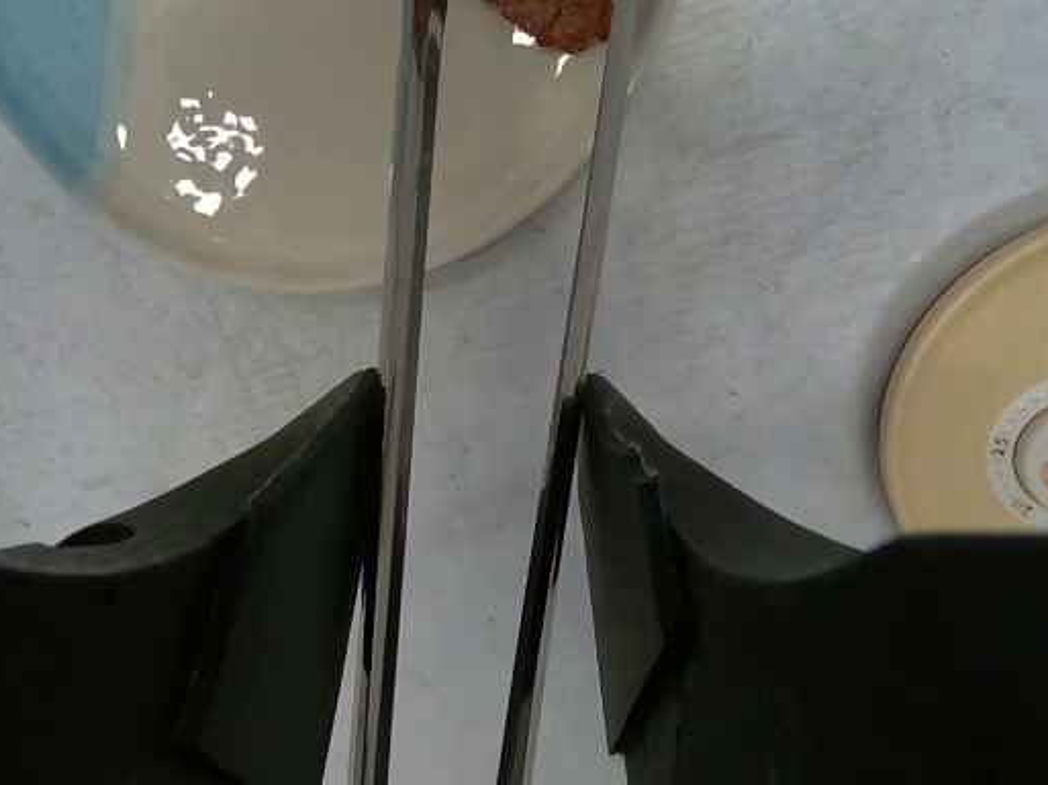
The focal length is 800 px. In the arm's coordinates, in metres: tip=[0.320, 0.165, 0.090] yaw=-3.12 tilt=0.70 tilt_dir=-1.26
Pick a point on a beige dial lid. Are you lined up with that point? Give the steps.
Beige dial lid: at (1024, 422)
Spot straight below the gripper: (556, 307)
Gap right in the picture ≈ 0.118 m
Gap up in the picture ≈ -0.021 m
Picture right, in the arm's axes = (cos(yaw), sin(yaw)) = (cos(-3.12), sin(-3.12)) = (-1.000, -0.022)
Picture up, in the arm's axes = (-sin(yaw), cos(yaw)) = (0.022, -1.000)
Move = gap right × picture right + gap up × picture up = 0.118 × (-1.000, -0.022) + (-0.021) × (0.022, -1.000) = (-0.118, 0.018) m
New position = tip + move = (0.320, 0.165) + (-0.118, 0.018) = (0.202, 0.183) m
Distance to move = √((-0.118)² + 0.018²) = 0.119 m
Lined up (within 0.02 m)? 0.119 ≥ 0.02, so no
